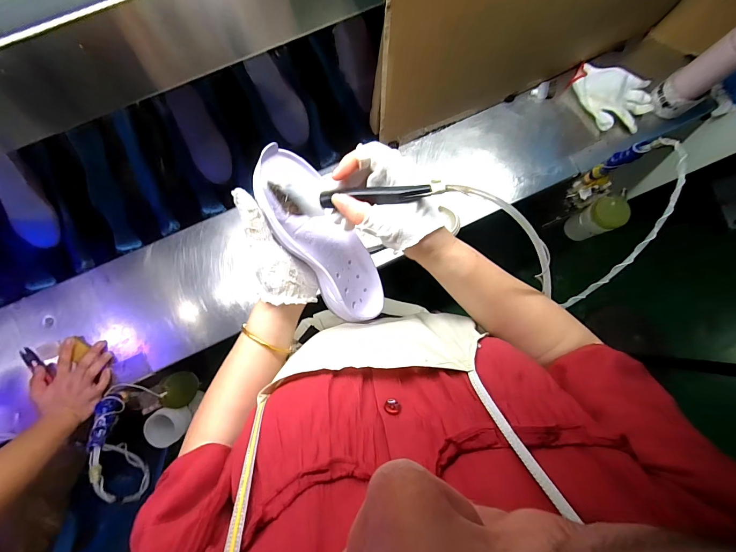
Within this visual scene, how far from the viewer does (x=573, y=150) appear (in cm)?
72.2

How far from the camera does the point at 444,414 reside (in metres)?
0.236

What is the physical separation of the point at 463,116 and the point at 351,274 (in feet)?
1.711

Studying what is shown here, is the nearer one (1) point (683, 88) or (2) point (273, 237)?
(2) point (273, 237)

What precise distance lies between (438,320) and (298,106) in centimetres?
61.7

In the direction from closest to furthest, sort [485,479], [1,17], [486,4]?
1. [485,479]
2. [1,17]
3. [486,4]

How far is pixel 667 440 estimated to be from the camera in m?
0.203

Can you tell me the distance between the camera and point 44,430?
0.541 m

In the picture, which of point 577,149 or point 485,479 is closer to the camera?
point 485,479

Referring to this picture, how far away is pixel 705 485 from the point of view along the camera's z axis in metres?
0.171

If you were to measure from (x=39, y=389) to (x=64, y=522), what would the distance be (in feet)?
1.444

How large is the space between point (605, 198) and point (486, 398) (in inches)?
28.46

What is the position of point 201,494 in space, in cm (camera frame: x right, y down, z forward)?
(-11.5, 15.1, 22.5)

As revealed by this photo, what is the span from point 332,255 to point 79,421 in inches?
23.94

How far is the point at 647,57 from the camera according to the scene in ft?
2.463

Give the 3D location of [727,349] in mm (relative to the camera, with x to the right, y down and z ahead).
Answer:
(1502, 309, 1361)

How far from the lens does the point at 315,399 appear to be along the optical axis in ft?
0.841

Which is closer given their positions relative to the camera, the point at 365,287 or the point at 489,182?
the point at 365,287

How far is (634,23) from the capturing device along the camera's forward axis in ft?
2.297

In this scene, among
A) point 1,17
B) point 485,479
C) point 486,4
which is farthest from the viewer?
point 486,4

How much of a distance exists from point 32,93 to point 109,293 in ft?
1.435

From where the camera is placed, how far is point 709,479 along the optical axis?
17.3 cm

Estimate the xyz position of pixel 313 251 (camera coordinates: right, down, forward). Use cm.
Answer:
(-6.0, -2.7, 35.7)
